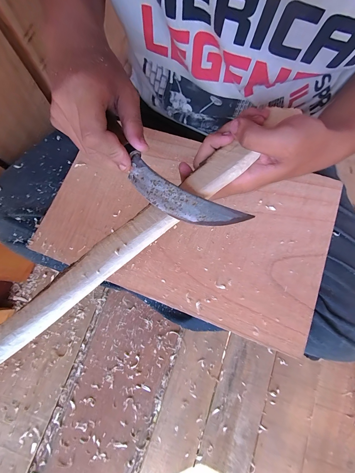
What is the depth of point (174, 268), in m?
0.28
